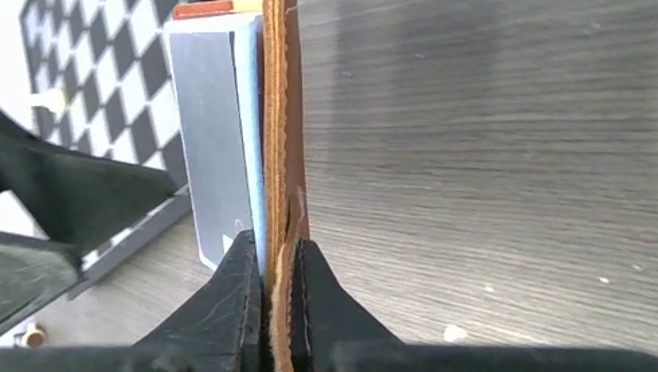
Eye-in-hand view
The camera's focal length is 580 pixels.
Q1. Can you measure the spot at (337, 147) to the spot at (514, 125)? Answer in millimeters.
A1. Roughly 95 millimeters.

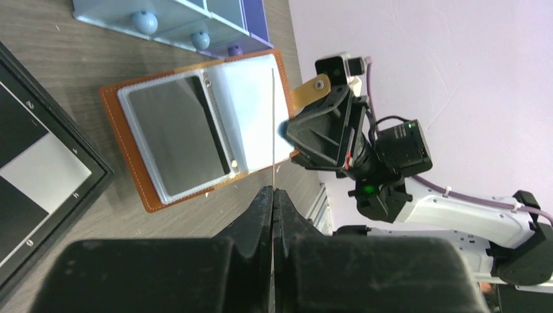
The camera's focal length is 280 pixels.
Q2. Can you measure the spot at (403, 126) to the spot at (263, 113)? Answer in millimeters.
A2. Roughly 209 millimeters.

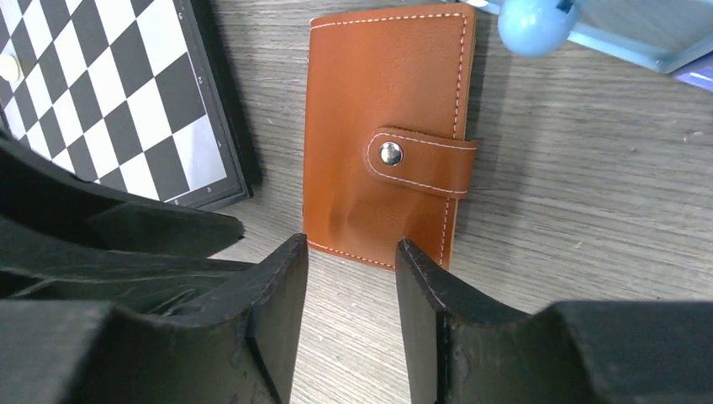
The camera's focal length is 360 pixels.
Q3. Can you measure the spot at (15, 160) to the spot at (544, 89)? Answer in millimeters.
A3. Roughly 205 millimeters.

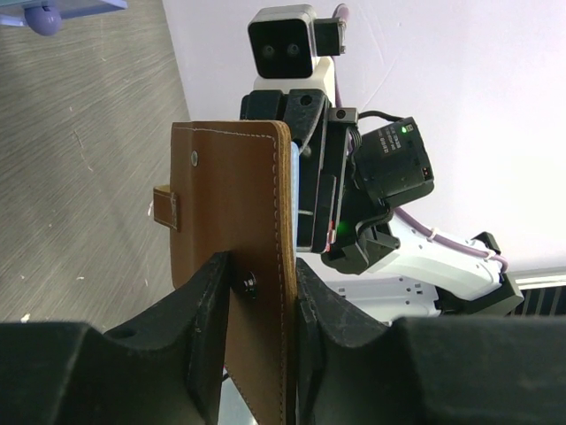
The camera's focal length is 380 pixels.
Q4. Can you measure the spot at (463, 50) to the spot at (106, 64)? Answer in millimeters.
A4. Roughly 598 millimeters.

